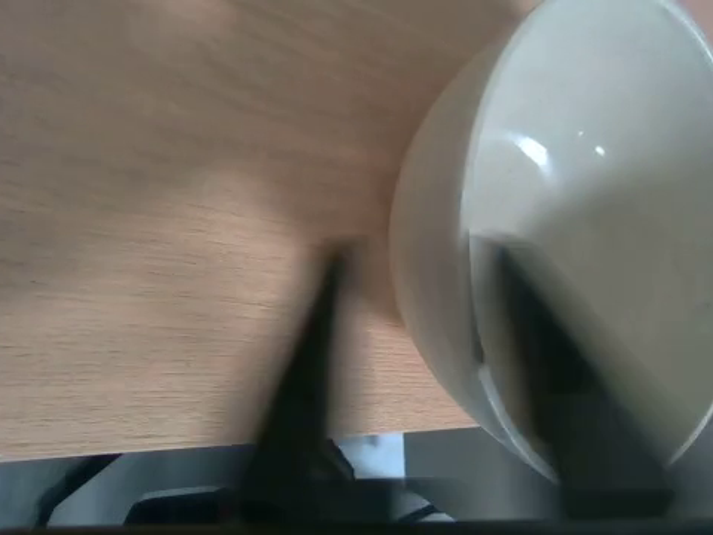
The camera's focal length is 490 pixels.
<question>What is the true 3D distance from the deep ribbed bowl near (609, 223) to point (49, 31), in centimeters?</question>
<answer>Approximately 17.0 cm.</answer>
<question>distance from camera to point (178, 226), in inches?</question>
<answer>The depth is 5.1 in.</answer>
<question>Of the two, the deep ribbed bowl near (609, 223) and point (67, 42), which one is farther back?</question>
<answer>My answer is the deep ribbed bowl near (609, 223).</answer>
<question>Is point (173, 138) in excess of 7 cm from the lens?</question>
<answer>yes</answer>
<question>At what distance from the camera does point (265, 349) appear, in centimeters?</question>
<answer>Somewhere near 14.0 cm.</answer>
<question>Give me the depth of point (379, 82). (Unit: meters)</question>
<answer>About 0.162 m.</answer>
